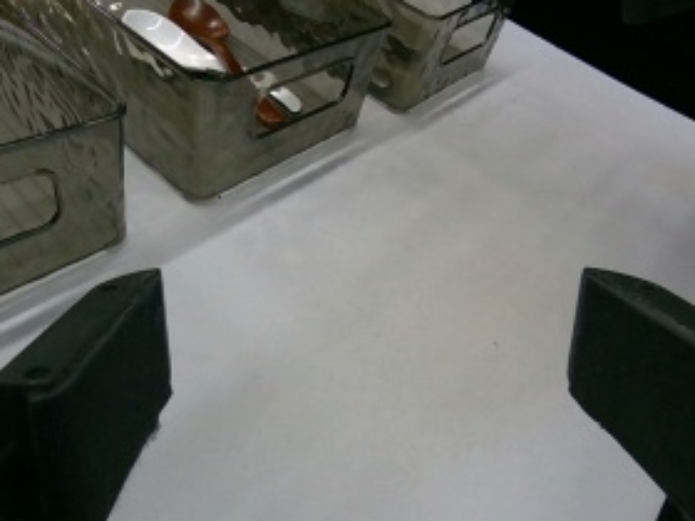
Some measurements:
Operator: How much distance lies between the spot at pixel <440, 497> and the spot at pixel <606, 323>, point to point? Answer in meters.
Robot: Close to 0.158 metres.
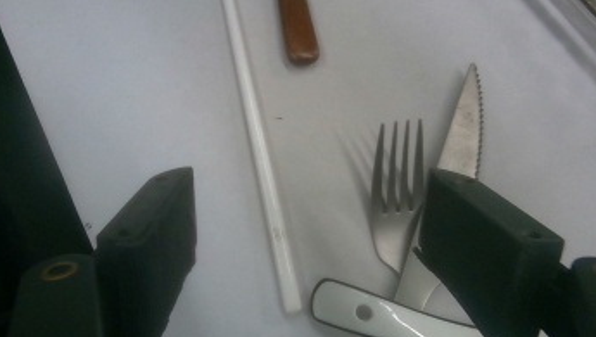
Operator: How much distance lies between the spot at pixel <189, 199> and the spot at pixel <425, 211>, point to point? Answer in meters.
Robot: Close to 0.063 metres.
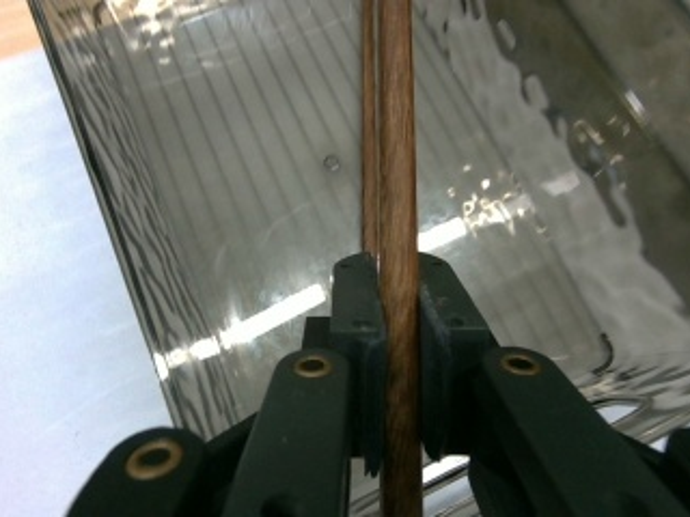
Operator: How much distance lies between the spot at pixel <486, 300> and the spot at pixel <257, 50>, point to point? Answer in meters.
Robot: Close to 0.158 metres.
